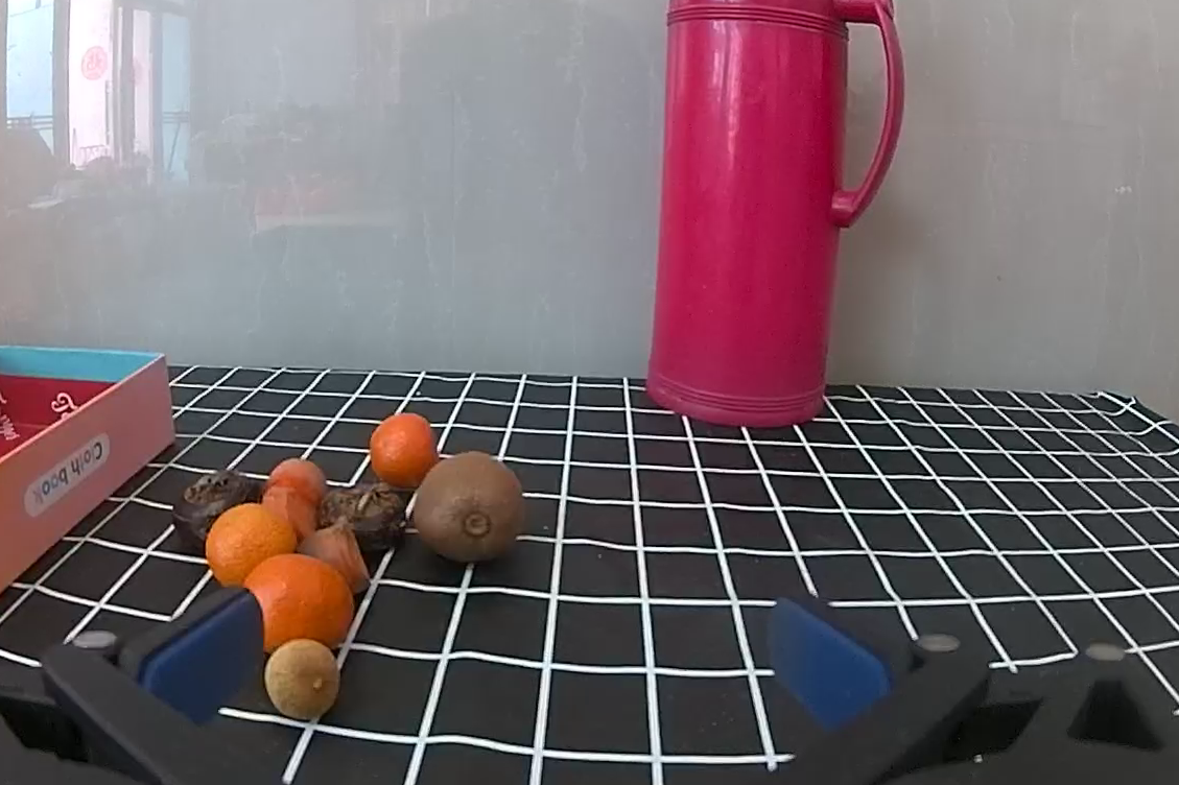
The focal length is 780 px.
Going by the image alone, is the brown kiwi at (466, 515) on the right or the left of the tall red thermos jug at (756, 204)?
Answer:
left
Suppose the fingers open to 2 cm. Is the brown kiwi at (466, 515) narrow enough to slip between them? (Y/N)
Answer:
N
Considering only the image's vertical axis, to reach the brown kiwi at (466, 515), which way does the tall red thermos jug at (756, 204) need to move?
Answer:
down
